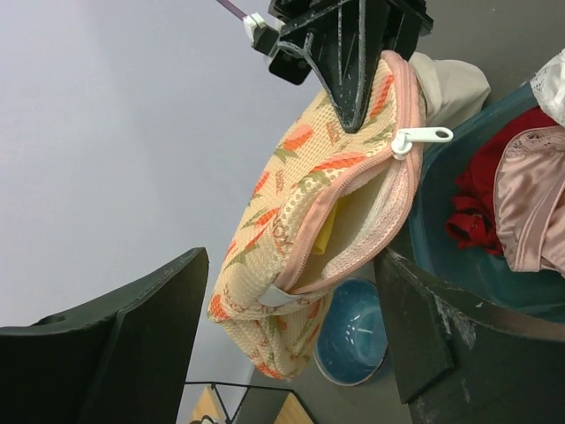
Query: Would a move to the left bring the gripper in line with the white garment at (455, 87)?
Result: no
Query: How far is the pale pink bra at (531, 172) from the end of the gripper fingers?
Result: approx. 28.8 cm
Query: How far forward must the end effector still travel before its fingertips come level with the white garment at (455, 87)?
Result: approx. 32.2 cm
Query: lateral offset of the blue bowl at (350, 352) from the end effector's fingertips.
Result: right 9.0 cm
Query: How far do I shift left or right to line up with the red garment at (470, 225)?
Result: right 21.4 cm
